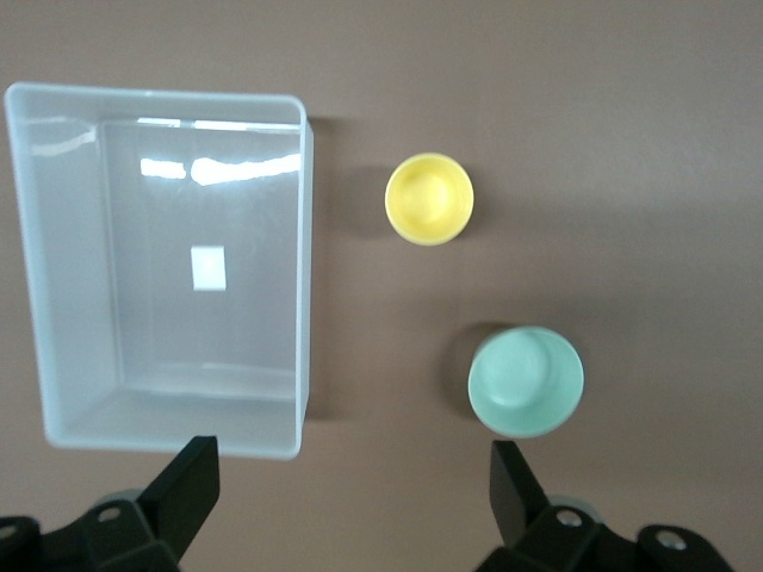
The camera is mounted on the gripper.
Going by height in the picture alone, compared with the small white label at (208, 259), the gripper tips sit lower.
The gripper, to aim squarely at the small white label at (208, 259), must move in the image up.
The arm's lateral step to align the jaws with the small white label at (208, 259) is 18 cm to the left.
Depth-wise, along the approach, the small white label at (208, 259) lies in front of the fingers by 34 cm.
